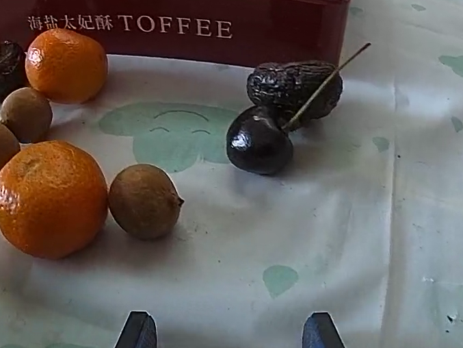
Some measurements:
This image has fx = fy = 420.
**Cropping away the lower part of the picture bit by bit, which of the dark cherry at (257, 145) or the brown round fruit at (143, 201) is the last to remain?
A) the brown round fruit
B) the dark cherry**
B

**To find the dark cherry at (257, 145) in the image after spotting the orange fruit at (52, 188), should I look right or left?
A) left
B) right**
B

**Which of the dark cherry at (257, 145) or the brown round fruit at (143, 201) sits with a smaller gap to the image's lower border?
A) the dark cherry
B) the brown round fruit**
B

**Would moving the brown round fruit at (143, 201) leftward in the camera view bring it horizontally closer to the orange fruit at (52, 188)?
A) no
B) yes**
B

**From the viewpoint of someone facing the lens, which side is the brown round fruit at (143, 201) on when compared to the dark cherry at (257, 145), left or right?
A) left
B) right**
B

